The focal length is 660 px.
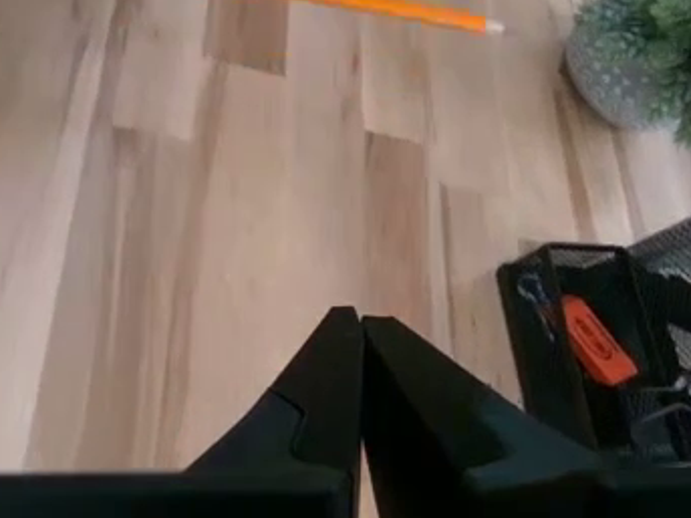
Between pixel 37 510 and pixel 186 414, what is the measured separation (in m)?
0.221

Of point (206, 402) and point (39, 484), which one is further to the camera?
point (206, 402)

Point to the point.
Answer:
(490, 27)

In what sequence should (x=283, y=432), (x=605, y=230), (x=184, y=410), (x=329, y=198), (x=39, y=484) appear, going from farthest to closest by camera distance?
(x=605, y=230) > (x=329, y=198) > (x=184, y=410) > (x=283, y=432) > (x=39, y=484)

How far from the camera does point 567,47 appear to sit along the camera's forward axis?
0.417 m

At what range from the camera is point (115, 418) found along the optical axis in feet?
0.773

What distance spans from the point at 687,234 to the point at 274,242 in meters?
0.189

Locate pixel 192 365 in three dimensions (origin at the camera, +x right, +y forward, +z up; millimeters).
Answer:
(-60, 255, -41)

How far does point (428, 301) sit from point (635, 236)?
159mm

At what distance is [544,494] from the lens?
4.5 centimetres

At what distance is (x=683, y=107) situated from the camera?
1.188ft

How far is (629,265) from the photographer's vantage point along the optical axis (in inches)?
13.02

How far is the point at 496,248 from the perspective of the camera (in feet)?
1.133

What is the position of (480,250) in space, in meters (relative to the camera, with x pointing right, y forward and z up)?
(0.068, 0.340, 0.004)

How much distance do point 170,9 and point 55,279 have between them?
0.484 feet

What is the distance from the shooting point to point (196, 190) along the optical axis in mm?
281

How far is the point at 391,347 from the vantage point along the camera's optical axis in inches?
3.54

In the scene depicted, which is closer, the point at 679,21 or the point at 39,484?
the point at 39,484
